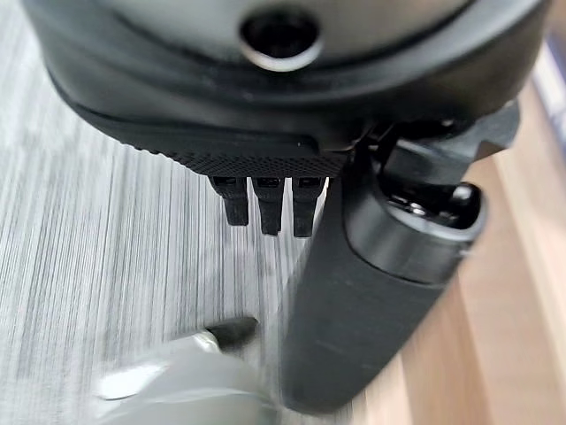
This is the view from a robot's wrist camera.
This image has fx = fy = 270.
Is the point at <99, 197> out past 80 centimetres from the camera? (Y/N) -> N
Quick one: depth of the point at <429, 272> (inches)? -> The depth is 2 inches.
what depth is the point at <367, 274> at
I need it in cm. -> It's roughly 6 centimetres from the lens.
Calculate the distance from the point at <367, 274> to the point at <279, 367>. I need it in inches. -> Best guess: 2 inches.
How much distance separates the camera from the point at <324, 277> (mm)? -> It's 72 millimetres away.
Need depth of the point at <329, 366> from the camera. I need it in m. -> 0.08 metres or so.
